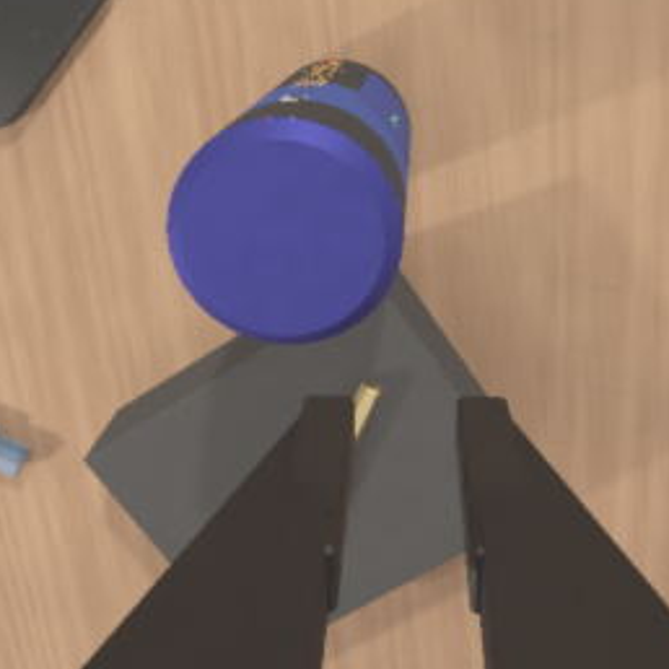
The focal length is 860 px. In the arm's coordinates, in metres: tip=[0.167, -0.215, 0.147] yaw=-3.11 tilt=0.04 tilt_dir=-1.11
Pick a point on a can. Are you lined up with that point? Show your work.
Can: pixel (296, 206)
Going straight down, the gripper lands at: (416, 131)
Gap right in the picture: about -0.025 m
Gap up in the picture: about 0.009 m (measured parallel to the ground, though from here the point appears below the landing spot)
Picture right, in the arm's axes = (cos(yaw), sin(yaw)) = (cos(-3.11), sin(-3.11)) = (-1.000, -0.032)
Picture up, in the arm's axes = (-sin(yaw), cos(yaw)) = (0.032, -1.000)
Move = gap right * picture right + gap up * picture up = -0.025 * (-1.000, -0.032) + 0.009 * (0.032, -1.000) = (0.025, -0.008) m
New position = tip + move = (0.167, -0.215) + (0.025, -0.008) = (0.192, -0.223) m
Length of the move = sqrt(0.025^2 + (-0.008)^2) = 0.026 m
Lined up (within 0.02 m)? 0.026 >= 0.02, so no
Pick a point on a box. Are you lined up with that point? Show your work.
Box: pixel (260, 392)
Going straight down, the gripper lands at: (416, 131)
Gap right in the picture: about -0.054 m
Gap up in the picture: about -0.086 m
Picture right, in the arm's axes = (cos(yaw), sin(yaw)) = (cos(-3.11), sin(-3.11)) = (-1.000, -0.032)
Picture up, in the arm's axes = (-sin(yaw), cos(yaw)) = (0.032, -1.000)
Move = gap right * picture right + gap up * picture up = -0.054 * (-1.000, -0.032) + (-0.086) * (0.032, -1.000) = (0.051, 0.088) m
New position = tip + move = (0.167, -0.215) + (0.051, 0.088) = (0.218, -0.127) m
Length of the move = sqrt(0.051^2 + 0.088^2) = 0.102 m
Lined up (within 0.02 m)? 0.102 >= 0.02, so no
